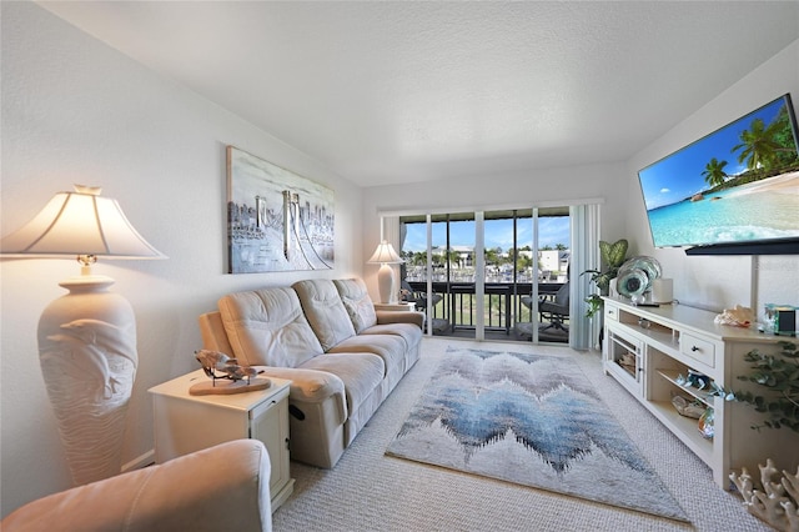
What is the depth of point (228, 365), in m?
1.412
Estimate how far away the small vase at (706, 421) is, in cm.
169.9
